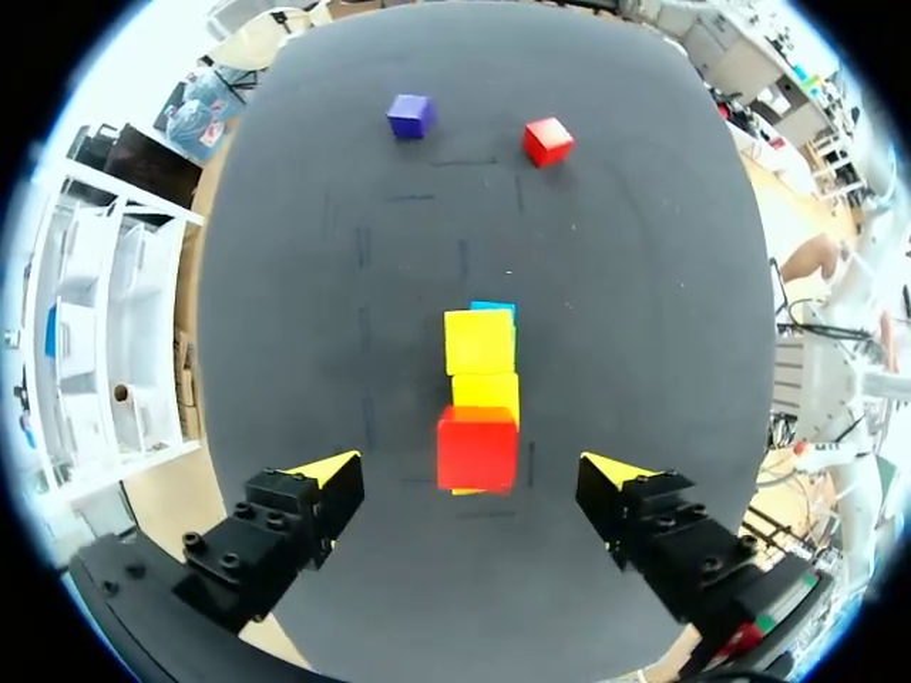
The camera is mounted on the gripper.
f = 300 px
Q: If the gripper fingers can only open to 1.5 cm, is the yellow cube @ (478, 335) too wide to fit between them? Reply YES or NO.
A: YES.
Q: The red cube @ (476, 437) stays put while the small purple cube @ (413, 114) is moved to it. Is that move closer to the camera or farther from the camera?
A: Closer.
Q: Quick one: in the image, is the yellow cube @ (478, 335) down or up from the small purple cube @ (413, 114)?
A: Down.
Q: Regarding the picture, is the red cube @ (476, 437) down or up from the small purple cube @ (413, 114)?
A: Down.
